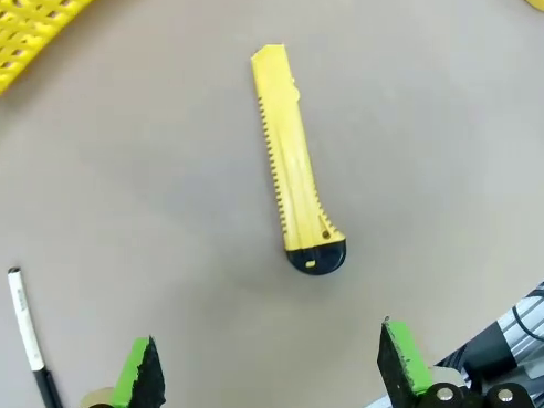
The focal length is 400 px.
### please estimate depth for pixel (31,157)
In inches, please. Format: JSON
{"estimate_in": 10.1}

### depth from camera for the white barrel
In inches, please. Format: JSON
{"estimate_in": 10.8}

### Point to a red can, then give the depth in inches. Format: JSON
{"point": null, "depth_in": null}

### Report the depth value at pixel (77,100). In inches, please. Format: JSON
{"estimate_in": 9.8}

